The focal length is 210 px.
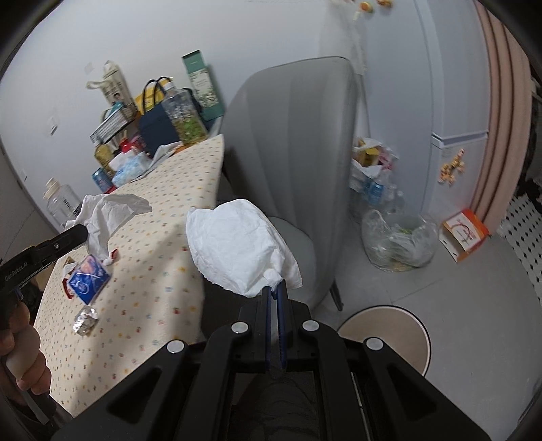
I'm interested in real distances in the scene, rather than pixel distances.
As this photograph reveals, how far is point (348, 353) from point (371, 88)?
1.116 m

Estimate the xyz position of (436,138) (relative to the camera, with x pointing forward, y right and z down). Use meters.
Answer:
(0.520, 0.604, -0.344)

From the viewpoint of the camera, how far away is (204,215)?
14.6 cm

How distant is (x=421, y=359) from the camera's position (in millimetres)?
313

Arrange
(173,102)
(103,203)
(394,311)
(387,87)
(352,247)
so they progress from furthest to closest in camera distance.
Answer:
(352,247), (387,87), (173,102), (394,311), (103,203)

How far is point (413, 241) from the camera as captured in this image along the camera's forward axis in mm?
706

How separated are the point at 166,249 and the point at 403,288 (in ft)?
3.073

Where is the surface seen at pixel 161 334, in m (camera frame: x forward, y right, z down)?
(0.176, -0.114, 0.106)

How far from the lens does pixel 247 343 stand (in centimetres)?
7.2

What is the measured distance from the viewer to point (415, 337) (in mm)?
360

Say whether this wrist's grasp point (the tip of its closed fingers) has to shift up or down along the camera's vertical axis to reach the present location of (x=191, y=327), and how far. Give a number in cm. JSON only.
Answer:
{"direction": "down", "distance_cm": 7.4}

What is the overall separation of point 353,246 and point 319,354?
1.050m

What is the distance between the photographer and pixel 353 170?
89.7 centimetres

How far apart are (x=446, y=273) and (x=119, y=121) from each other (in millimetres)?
1732

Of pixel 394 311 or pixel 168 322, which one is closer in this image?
pixel 168 322

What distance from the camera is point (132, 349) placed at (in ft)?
0.543

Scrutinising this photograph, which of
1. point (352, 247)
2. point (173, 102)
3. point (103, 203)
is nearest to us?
point (103, 203)

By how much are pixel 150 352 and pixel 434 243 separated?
915mm

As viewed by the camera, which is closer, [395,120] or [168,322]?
[168,322]

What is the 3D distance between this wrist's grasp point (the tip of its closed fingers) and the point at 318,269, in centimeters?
37.6

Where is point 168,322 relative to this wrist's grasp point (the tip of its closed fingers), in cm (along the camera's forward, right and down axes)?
(5.9, -11.1, 6.0)

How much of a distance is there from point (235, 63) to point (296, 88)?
605 millimetres

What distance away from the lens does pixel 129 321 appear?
19.3 centimetres

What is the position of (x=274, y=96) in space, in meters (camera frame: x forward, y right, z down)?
(0.452, 0.009, -0.348)

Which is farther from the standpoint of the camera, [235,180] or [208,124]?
[208,124]

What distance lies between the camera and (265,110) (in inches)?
19.15

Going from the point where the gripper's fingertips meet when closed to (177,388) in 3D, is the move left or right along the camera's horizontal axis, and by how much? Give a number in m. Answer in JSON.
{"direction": "left", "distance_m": 0.032}
